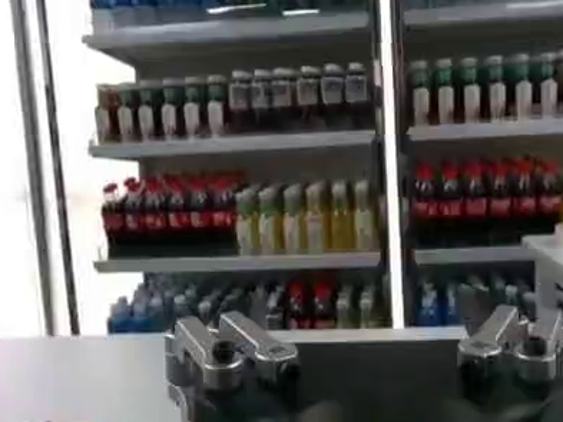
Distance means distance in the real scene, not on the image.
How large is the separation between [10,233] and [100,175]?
54.8cm

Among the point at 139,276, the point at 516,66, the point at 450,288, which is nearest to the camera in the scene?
the point at 516,66

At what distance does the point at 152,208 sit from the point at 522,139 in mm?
1239

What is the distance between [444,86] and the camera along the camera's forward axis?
4.339ft

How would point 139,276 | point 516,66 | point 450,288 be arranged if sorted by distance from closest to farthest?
point 516,66 < point 450,288 < point 139,276

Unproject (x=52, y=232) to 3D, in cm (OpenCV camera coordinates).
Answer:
(-103.4, 9.6, 234.3)

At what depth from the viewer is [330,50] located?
1599mm

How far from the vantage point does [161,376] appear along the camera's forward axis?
574mm

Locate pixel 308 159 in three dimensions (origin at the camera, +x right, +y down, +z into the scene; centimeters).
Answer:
(10.4, -18.8, 173.7)

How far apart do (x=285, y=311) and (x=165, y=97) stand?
2.487 feet

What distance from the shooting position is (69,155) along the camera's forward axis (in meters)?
2.30

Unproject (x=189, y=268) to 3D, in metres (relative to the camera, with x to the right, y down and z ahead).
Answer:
(-0.268, 0.172, 1.489)

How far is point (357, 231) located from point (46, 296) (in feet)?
5.42

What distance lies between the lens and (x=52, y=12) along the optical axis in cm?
222.4

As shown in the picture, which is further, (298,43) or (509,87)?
(298,43)

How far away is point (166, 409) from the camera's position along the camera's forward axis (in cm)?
50.0

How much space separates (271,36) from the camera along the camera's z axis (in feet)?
4.76

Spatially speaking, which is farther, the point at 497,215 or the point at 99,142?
the point at 99,142

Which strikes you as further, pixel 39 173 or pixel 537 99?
pixel 39 173

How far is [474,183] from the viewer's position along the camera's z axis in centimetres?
130.9

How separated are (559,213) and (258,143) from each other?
2.985 ft

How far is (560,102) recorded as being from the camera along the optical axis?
128.3cm

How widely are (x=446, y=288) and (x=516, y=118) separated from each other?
1.845ft
